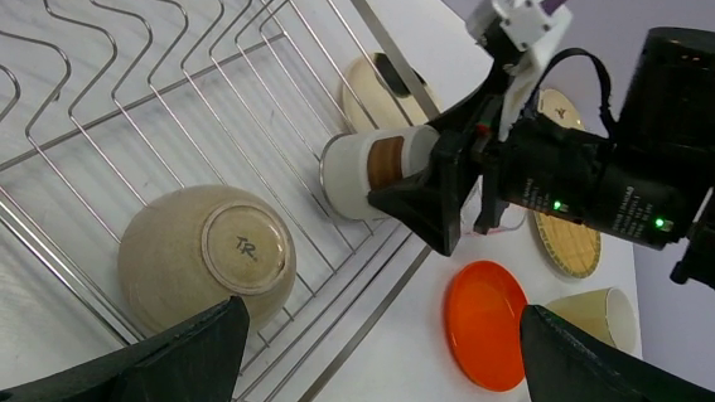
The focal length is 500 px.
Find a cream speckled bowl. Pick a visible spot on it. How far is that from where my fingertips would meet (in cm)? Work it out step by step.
Where the fingertips would meet: pixel (382, 312), depth ≈ 14.9 cm
Cream speckled bowl: pixel (203, 245), depth ≈ 28.9 cm
Ahead = object depth - fingertip depth = 28.9 - 14.9 = 14.0 cm
Right of the fingertips ≈ -11.1 cm
Down from the fingertips ≈ -2.3 cm
Total distance = √(ahead² + right² + down²) = √(14.0² + (-11.1)² + (-2.3)²) = 18.0 cm
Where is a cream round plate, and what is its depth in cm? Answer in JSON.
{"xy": [573, 245], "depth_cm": 74.9}
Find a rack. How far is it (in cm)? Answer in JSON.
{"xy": [164, 71], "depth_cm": 39.2}
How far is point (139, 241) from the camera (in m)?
0.30
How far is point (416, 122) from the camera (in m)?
0.58
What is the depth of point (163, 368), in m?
0.10
